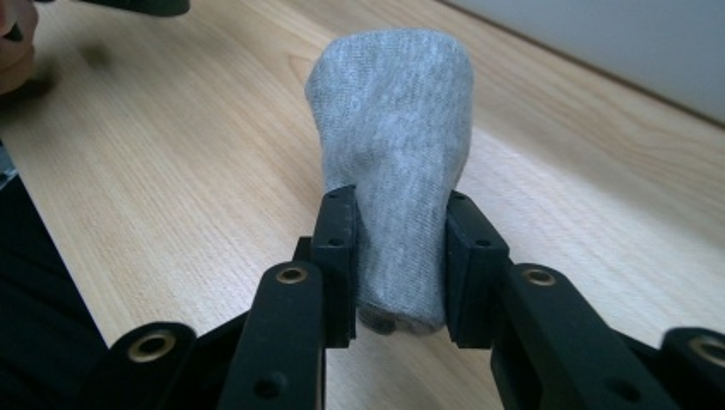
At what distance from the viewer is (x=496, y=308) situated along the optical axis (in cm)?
7.4

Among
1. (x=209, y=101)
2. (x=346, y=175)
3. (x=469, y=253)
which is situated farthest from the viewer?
(x=209, y=101)

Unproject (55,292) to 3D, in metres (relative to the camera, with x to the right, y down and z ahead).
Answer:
(-0.178, 0.051, 0.215)

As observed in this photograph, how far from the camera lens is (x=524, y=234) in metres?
0.129

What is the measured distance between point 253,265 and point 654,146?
0.504 feet

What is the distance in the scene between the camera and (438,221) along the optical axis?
0.083 meters

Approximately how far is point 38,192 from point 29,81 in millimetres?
84

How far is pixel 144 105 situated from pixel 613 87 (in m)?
0.216

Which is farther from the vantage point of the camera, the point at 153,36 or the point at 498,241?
the point at 153,36

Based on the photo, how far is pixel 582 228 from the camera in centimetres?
12.6

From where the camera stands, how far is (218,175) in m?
0.165

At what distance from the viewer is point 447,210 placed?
8.8cm

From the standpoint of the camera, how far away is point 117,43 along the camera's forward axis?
0.712ft

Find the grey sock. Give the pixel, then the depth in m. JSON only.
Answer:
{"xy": [394, 163], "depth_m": 0.084}

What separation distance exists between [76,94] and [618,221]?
0.878 ft

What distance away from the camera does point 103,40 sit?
8.69 inches

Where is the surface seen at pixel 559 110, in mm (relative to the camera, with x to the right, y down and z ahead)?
(77, -37, 145)

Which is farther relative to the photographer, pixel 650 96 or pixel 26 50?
pixel 26 50
